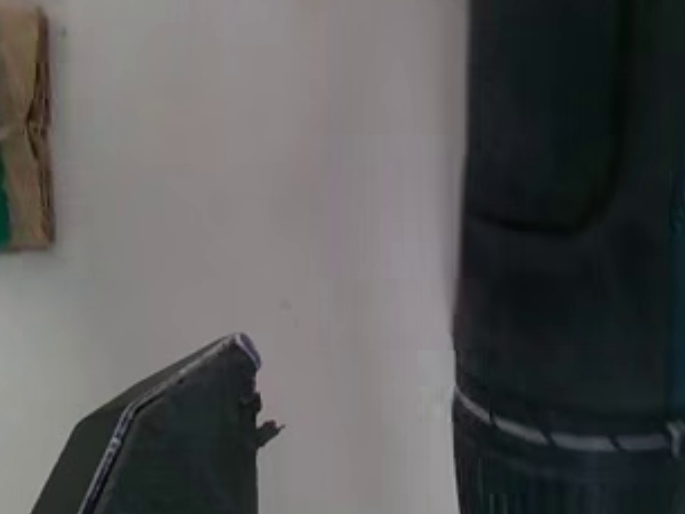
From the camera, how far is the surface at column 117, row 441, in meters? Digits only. 0.083
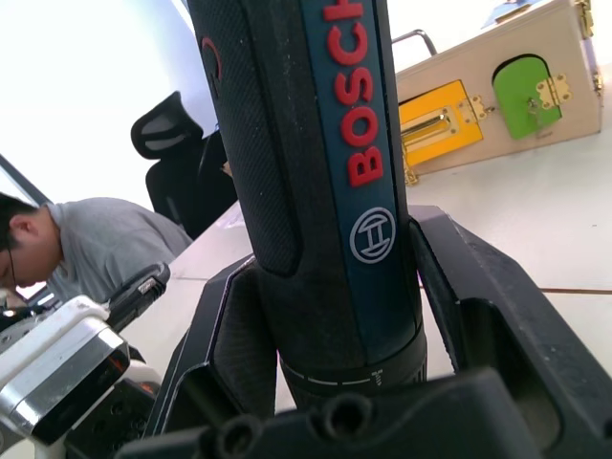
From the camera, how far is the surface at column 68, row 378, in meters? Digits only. 0.123
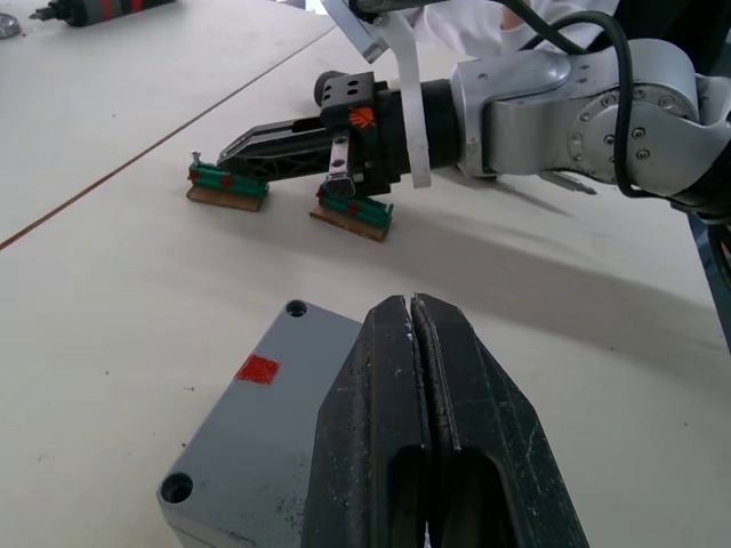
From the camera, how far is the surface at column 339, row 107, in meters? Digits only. 0.235
